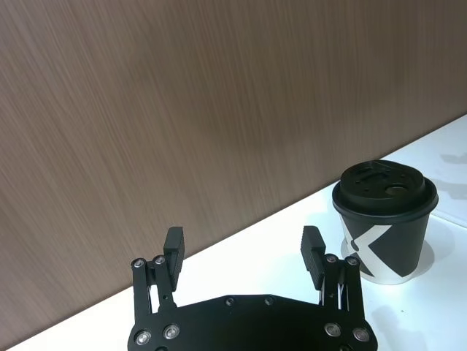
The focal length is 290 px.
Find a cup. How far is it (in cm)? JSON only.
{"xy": [384, 200], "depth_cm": 24.4}
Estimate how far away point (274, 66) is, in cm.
38.6
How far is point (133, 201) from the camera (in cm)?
35.8
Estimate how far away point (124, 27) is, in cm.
29.6
